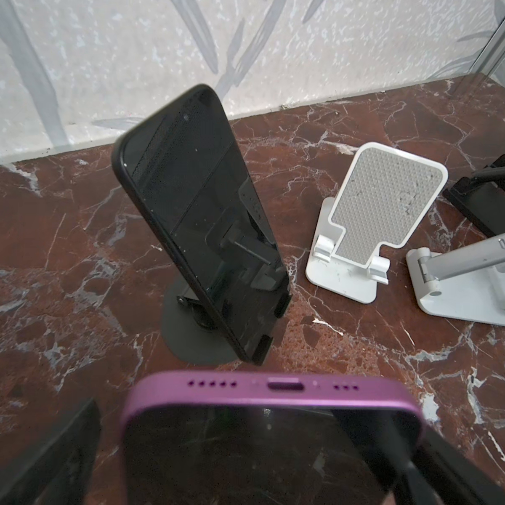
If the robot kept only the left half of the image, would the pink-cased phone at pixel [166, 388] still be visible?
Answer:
Yes.
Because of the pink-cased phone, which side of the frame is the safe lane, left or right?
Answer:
Right.
